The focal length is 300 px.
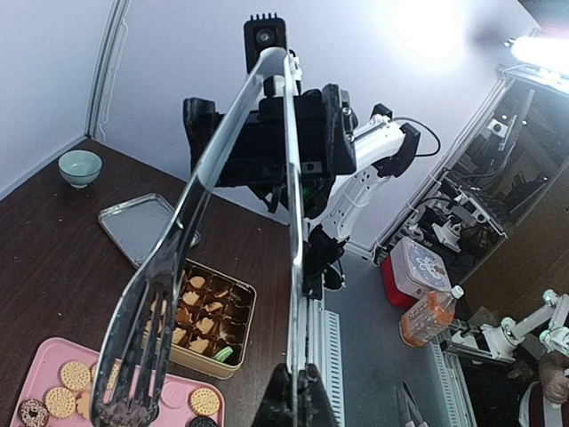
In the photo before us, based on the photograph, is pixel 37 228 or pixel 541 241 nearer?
pixel 37 228

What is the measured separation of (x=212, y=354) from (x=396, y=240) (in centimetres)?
70.8

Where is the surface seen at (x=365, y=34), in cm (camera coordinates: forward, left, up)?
(62.6, -18.1, 46.5)

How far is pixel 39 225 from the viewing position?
18.38 inches

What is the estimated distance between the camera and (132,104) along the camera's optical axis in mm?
759

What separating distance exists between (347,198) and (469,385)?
69.1cm

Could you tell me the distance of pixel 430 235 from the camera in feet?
4.555

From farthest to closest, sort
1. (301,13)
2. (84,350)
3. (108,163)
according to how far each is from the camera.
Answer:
(108,163), (301,13), (84,350)

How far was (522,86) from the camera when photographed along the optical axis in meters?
0.573

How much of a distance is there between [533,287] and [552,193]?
0.920 metres

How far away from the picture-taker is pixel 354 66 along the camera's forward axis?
2.218 ft

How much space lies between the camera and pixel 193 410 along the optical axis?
1.255ft

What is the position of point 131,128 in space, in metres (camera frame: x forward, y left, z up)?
(0.803, 0.496, 0.290)

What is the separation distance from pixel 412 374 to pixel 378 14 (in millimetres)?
895

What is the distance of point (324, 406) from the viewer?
6.7 centimetres

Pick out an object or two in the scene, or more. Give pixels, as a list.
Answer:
- tray [36,365]

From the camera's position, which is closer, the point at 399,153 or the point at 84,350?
the point at 84,350

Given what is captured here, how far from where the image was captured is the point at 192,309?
1.583 ft
